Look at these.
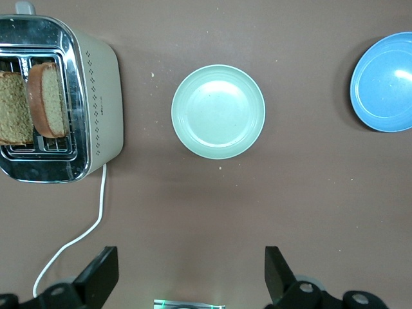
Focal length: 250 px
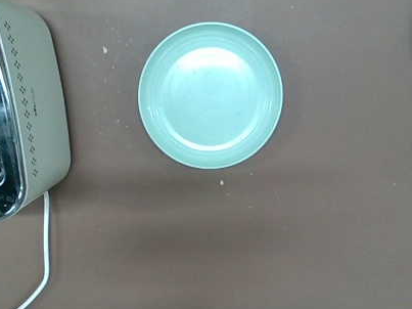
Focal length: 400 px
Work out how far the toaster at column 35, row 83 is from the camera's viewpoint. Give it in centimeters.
Around 46.2 centimeters.
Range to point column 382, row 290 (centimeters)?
It's roughly 63.8 centimeters from the lens.
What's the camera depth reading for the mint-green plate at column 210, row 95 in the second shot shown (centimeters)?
I'd say 57.1 centimeters.
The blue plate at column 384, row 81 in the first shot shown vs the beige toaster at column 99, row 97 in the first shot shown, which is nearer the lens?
The beige toaster is the nearer one.
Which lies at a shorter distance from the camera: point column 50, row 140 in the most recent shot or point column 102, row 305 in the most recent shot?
Point column 50, row 140 in the most recent shot, I think.
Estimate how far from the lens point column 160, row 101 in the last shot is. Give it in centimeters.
56.8 centimeters from the camera.
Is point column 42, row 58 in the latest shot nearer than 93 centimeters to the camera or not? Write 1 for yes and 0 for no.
1
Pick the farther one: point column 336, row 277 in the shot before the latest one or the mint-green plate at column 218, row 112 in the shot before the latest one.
Point column 336, row 277 in the shot before the latest one is further away.
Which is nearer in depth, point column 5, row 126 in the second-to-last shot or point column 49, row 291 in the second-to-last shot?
I'd say point column 49, row 291 in the second-to-last shot.
